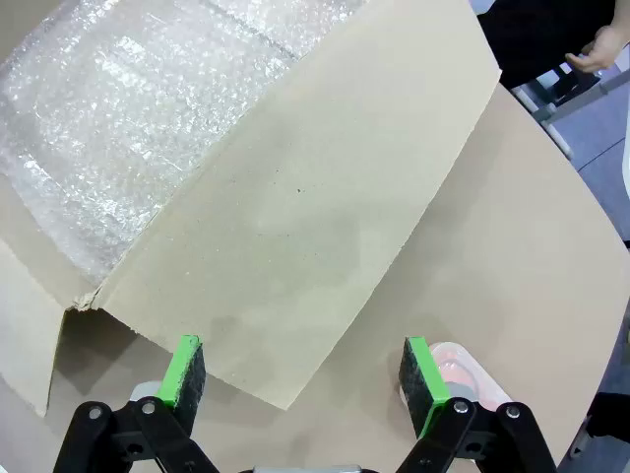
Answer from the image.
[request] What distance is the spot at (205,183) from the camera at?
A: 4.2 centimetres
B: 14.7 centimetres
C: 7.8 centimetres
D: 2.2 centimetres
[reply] B
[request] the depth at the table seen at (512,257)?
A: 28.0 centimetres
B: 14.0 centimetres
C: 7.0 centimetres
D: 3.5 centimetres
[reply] A
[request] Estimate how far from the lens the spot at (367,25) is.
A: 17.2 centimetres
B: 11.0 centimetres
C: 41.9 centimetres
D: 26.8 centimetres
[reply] A
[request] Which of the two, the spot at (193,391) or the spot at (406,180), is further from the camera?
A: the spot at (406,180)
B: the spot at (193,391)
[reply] A
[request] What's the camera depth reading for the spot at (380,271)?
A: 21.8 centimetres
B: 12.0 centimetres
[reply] A
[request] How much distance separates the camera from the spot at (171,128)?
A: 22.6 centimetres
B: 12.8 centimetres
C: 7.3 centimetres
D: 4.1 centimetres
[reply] A
